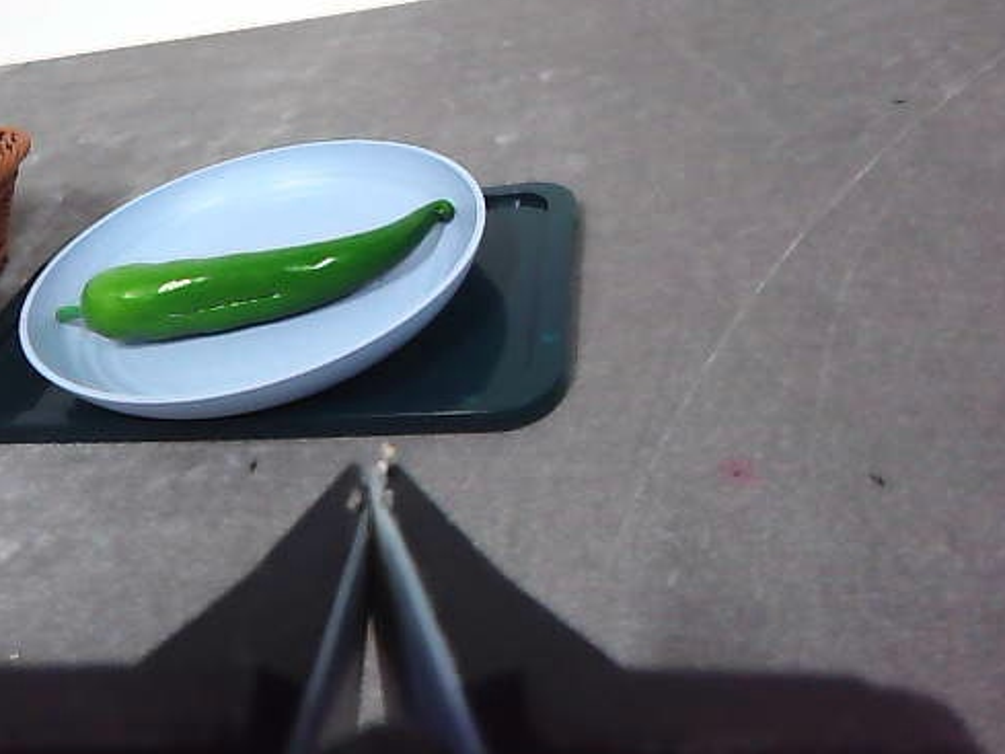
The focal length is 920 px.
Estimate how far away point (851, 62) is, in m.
0.48
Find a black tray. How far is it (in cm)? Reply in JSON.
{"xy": [486, 368], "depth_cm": 33.4}
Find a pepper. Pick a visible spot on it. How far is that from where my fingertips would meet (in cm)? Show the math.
Where the fingertips would meet: at (371, 488), depth ≈ 13.4 cm
Pepper: at (171, 300), depth ≈ 37.2 cm
Forward = object depth - fingertip depth = 37.2 - 13.4 = 23.8 cm
Right of the fingertips ≈ -8.0 cm
Down from the fingertips ≈ -2.9 cm
Straight-line distance = √(forward² + right² + down²) = √(23.8² + (-8.0)² + (-2.9)²) = 25.3 cm
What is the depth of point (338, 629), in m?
0.09
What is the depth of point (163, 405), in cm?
32.1
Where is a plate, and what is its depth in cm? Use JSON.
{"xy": [317, 190], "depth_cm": 45.3}
